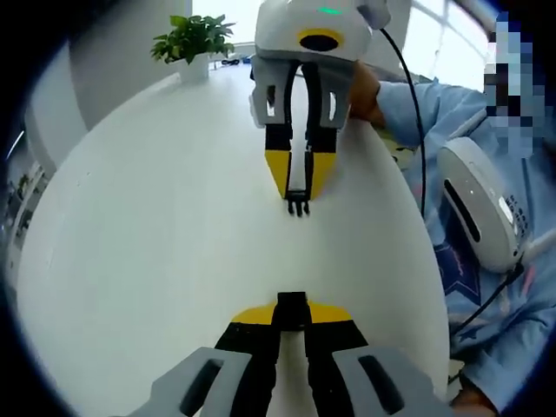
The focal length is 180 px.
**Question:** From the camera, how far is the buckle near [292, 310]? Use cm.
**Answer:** 11.5 cm

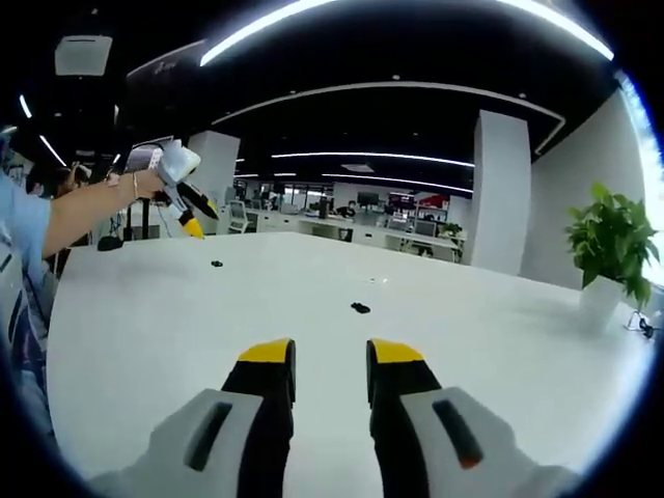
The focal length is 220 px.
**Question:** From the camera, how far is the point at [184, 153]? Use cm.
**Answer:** 32.1 cm

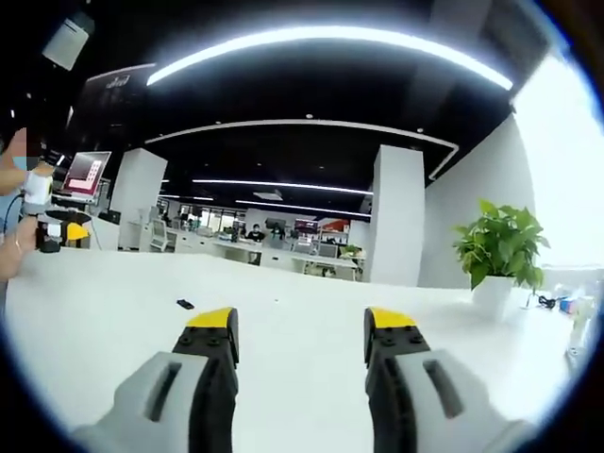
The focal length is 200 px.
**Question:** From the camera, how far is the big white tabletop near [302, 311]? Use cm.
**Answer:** 45.1 cm

